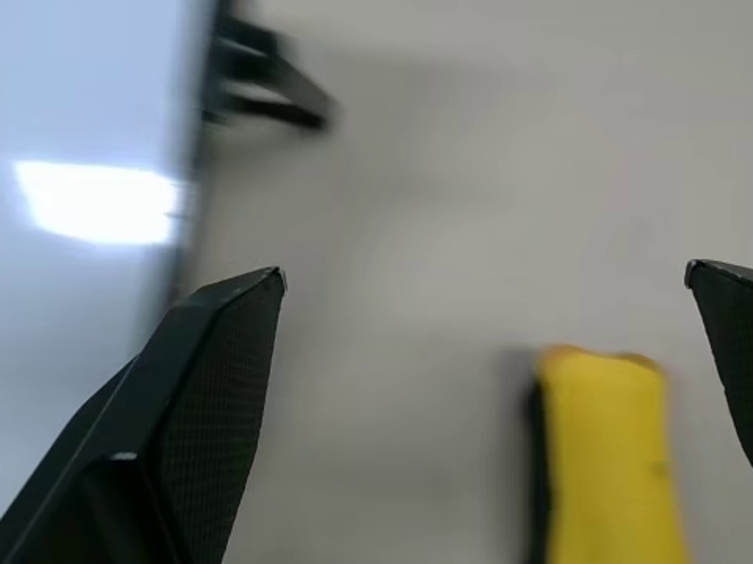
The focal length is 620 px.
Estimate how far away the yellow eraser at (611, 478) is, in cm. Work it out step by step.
Real size: about 4.2 cm
Endpoints: (528, 478), (673, 478)
Size in the image = 673 - 528 = 145 px
Depth = focal length * real size / size in the image = 620 * 4.2 / 145 = 18.0 cm
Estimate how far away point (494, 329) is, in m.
0.226
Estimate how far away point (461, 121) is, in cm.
29.4
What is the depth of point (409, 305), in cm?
22.9
